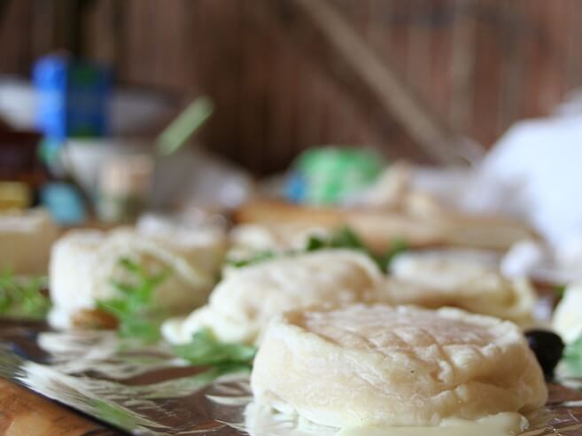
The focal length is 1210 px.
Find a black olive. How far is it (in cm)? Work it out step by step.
Location: (546, 349)
Opposite edges: (538, 330), (553, 377)
Span in pixels = √((553 - 538)² + (377 - 330)²) = 49 px
Physical span ≈ 1.6 cm
Depth = focal length · physical span / span in pixels = 1210 · 1.6 / 49 = 39.5 cm
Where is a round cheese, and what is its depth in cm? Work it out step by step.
Location: (394, 366)
Opposite edges: (256, 363), (540, 369)
Span in pixels = √((540 - 256)² + (369 - 363)²) = 284 px
Physical span ≈ 8.2 cm
Depth = focal length · physical span / span in pixels = 1210 · 8.2 / 284 = 34.9 cm
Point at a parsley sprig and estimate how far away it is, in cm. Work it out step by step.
Location: (331, 243)
Opposite edges: (228, 260), (406, 245)
Span in pixels = √((406 - 228)² + (260 - 245)²) = 179 px
Physical span ≈ 8.2 cm
Depth = focal length · physical span / span in pixels = 1210 · 8.2 / 179 = 55.4 cm
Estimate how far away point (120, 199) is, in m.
0.775
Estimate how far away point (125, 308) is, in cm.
45.2
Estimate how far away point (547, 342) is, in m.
0.397
